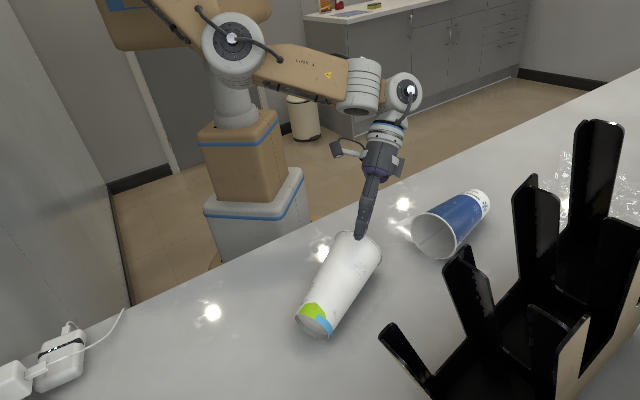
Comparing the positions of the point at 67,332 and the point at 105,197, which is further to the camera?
the point at 105,197

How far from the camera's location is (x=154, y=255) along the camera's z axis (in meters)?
2.032

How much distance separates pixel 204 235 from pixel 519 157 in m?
1.737

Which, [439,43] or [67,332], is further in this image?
[439,43]

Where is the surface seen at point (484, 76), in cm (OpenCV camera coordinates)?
(162.2, -121.8, 354.0)

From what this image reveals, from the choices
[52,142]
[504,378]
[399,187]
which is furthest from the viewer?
[52,142]

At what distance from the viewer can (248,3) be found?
31.34 inches

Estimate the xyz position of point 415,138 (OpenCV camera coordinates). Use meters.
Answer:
(0.758, -0.488, 2.850)

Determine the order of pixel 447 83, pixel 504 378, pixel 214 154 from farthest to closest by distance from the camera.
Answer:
pixel 447 83, pixel 214 154, pixel 504 378

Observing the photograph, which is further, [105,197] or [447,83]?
[447,83]

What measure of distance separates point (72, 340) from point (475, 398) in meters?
0.593

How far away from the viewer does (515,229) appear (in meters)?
0.379

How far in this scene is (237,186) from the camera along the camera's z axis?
102.9 centimetres

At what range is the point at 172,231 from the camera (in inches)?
86.75

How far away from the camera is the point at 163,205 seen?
2.471 meters

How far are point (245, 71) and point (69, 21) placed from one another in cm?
230.7

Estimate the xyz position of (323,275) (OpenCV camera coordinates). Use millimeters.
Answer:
(5, 117, 555)

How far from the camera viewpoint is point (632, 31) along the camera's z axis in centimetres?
280.3

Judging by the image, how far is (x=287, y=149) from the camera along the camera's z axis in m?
2.969

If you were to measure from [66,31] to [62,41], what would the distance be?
0.065 metres

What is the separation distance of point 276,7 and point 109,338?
8.943ft

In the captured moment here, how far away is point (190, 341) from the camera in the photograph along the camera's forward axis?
567mm

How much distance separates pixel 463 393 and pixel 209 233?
1896mm
